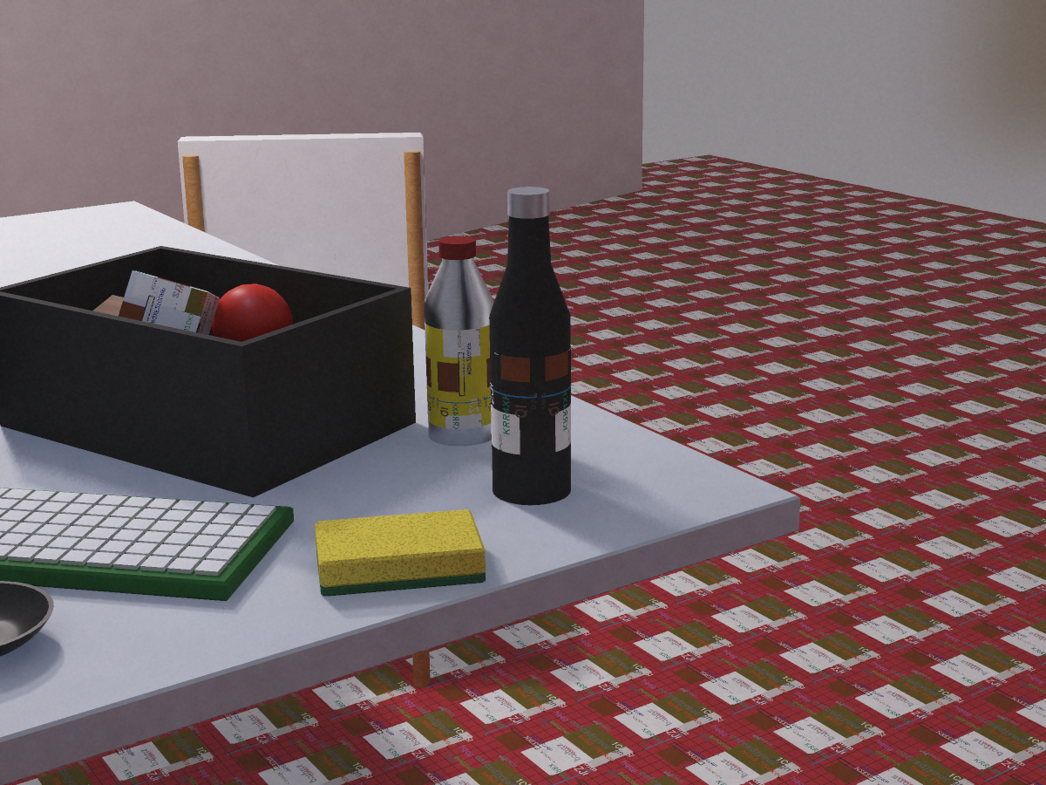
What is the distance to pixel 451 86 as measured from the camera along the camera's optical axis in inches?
219.14

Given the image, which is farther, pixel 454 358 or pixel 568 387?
pixel 454 358

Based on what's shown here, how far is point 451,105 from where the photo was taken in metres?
5.587

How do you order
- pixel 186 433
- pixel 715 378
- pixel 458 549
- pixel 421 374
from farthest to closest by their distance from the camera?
pixel 715 378
pixel 421 374
pixel 186 433
pixel 458 549

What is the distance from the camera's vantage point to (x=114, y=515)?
1077 millimetres

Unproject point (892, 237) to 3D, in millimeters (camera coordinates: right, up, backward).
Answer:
(1367, 573, -5597)

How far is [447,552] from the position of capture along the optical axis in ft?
3.256

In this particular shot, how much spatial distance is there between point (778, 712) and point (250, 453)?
1485mm

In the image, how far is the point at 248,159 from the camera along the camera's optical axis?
2604 mm

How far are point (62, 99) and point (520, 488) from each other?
145.09 inches

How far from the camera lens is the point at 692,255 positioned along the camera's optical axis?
5373 millimetres

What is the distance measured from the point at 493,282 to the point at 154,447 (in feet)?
12.698

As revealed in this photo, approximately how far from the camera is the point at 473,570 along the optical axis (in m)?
0.999

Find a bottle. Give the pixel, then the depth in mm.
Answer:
[530,363], 1093 mm

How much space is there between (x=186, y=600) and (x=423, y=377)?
0.483 metres

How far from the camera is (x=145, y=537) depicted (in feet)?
3.407

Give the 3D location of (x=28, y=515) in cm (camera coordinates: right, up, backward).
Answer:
(-35.4, -8.8, -108.1)

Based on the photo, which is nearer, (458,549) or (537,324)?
(458,549)
